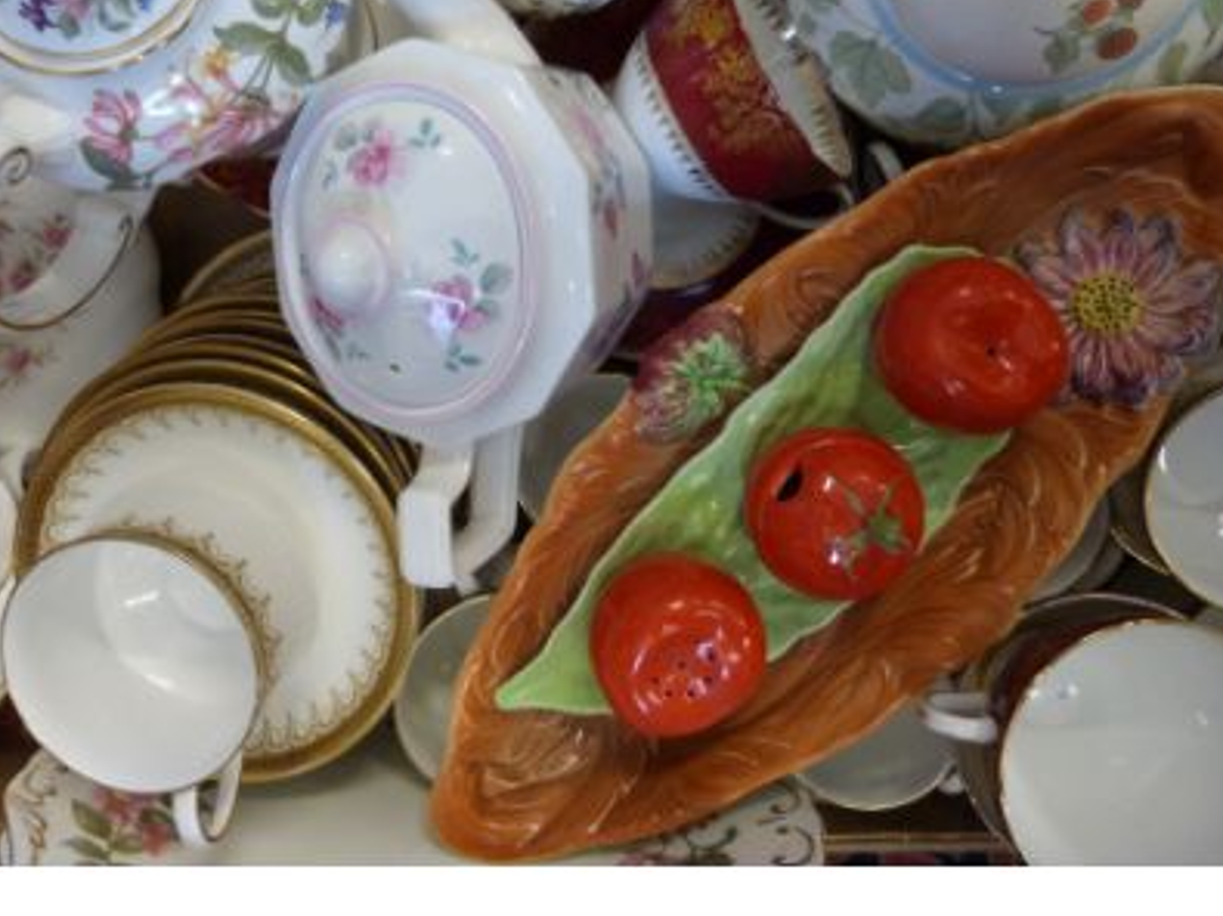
The estimated depth of the teapot lid at (407,252) from the camera is 691 millimetres.
The camera is separated from the plate with gold rim at (255,530) by 783 millimetres.
Seen from the camera, the pink floral coffee pot at (453,233) lies at a depth of 690 millimetres.
In this image, the depth of pixel (831,536) is roughly 686 millimetres.
Pixel (94,146) sits 675 millimetres from the camera.
Relative to the camera, the small floral plate at (351,824) sits at a depth of 816 millimetres.
